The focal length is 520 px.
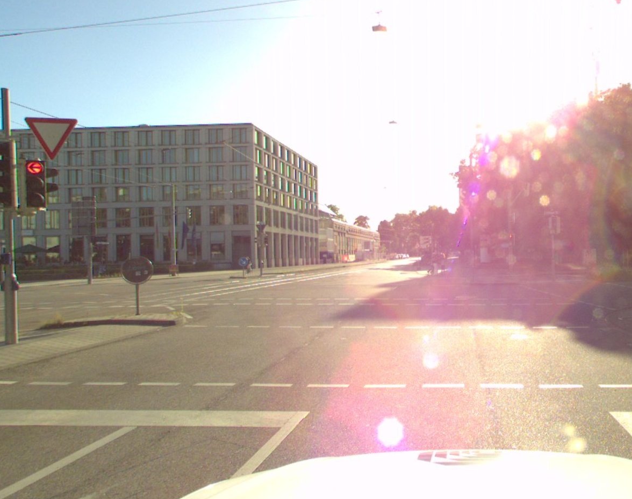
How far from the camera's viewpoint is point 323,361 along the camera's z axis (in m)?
7.89

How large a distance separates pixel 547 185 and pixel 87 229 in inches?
1511

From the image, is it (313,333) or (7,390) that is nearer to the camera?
(7,390)

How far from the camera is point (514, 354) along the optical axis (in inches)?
297

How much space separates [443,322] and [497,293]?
8.33 meters

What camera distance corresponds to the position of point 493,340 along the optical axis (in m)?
9.03

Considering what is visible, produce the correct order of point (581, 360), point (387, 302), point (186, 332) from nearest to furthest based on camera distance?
point (581, 360) < point (186, 332) < point (387, 302)

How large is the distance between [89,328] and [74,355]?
3.06 m

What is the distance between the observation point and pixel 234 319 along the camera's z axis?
1363 cm

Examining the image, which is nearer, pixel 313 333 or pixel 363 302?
pixel 313 333

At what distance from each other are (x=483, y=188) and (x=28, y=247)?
2937 inches

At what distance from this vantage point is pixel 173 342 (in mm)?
10381

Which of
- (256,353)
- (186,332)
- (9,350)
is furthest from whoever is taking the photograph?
(186,332)

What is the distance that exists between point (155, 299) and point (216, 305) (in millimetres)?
5506

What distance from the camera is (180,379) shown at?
287 inches

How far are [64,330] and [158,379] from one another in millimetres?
5903

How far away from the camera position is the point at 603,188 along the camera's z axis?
36916 millimetres

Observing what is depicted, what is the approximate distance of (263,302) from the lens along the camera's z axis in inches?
731

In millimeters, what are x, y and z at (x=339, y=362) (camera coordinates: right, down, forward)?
(400, 1637, 7788)

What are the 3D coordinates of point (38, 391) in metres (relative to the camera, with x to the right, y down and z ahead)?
(-3.08, 1.65, 7.16)

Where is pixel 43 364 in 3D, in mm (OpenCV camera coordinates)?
(-3726, 1645, 8826)

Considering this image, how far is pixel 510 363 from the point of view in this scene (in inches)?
277

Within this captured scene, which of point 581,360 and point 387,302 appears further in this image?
point 387,302
